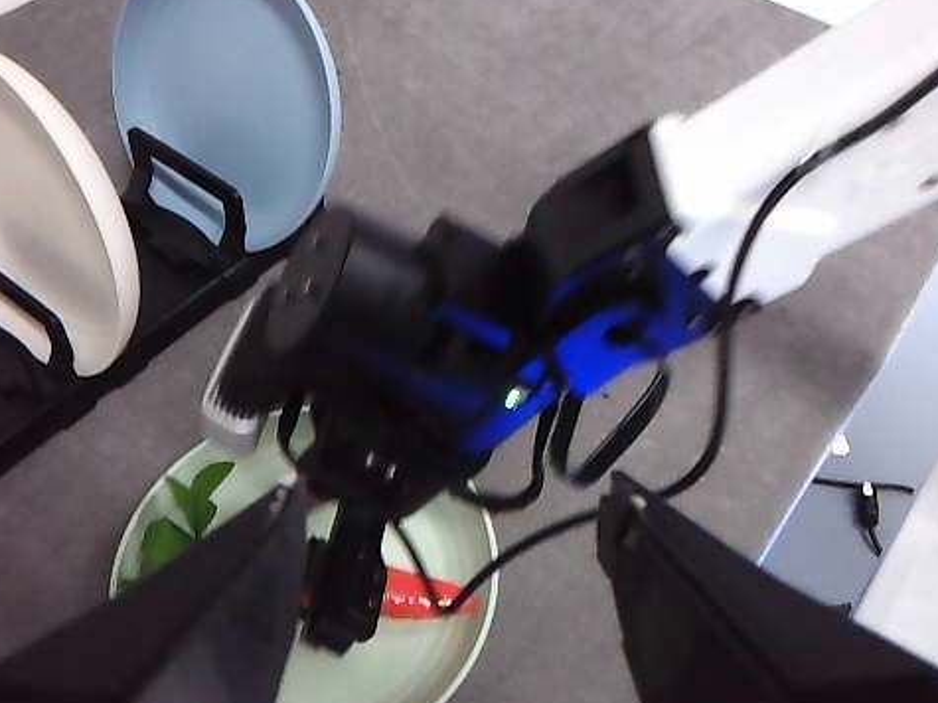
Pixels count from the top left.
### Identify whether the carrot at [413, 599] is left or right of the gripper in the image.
left

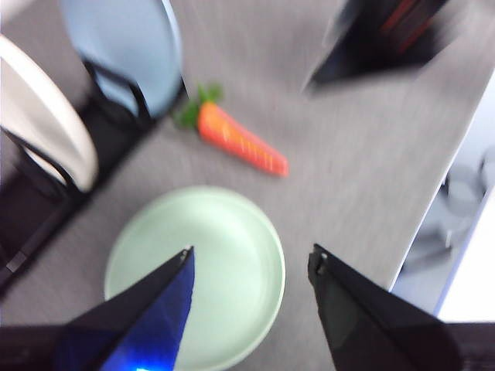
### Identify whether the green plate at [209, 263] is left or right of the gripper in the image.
left

